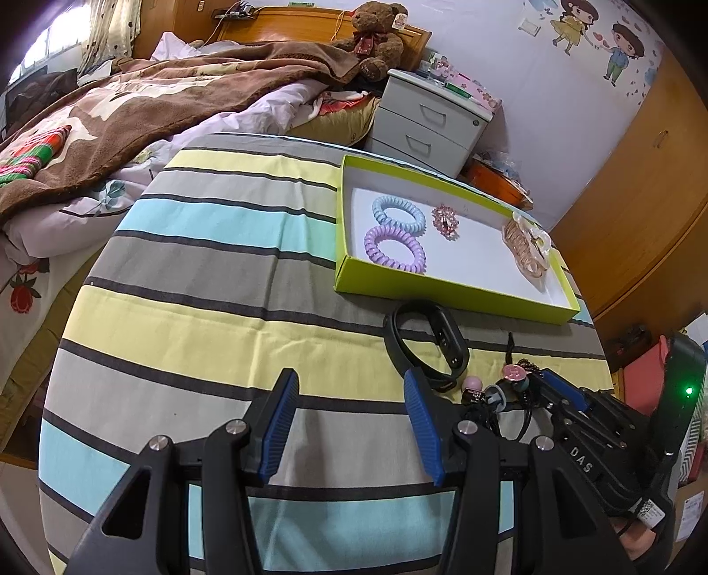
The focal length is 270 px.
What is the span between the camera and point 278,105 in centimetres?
49.1

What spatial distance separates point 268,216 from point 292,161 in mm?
105

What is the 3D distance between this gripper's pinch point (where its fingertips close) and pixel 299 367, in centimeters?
3.6

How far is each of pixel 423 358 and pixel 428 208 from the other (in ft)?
0.600

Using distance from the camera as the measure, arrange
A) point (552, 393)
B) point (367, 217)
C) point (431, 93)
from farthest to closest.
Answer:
point (431, 93), point (367, 217), point (552, 393)

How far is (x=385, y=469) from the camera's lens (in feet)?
0.434

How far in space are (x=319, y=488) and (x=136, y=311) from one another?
154 millimetres

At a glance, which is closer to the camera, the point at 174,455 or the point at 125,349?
the point at 174,455

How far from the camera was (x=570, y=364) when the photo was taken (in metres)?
0.224

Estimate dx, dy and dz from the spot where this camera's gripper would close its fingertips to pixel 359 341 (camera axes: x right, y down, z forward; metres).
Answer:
(0.006, -0.011, 0.042)

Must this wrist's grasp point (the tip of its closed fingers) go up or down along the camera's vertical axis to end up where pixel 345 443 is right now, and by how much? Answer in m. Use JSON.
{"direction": "down", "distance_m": 0.041}

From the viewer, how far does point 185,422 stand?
0.379 feet

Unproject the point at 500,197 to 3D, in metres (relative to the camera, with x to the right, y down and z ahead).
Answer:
(0.687, -0.490, 1.042)

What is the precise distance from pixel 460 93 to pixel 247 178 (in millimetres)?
1106

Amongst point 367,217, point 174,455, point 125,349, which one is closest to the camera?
point 174,455

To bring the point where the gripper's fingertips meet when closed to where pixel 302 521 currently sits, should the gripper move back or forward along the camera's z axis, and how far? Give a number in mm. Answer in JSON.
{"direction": "back", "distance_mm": 26}

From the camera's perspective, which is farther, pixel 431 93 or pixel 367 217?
pixel 431 93

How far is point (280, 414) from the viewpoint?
90mm

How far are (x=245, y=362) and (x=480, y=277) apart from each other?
22.0 centimetres

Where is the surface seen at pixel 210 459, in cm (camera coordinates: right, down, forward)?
(-4.0, 4.4, 6.1)

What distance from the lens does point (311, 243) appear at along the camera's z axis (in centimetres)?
20.6

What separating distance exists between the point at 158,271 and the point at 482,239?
32.2 centimetres

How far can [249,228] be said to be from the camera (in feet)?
0.654

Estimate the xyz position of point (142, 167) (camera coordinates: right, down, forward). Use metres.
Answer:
(-0.329, -0.217, 0.295)

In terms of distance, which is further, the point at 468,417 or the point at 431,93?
the point at 431,93

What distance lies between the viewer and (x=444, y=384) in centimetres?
15.9

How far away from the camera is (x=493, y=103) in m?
0.812
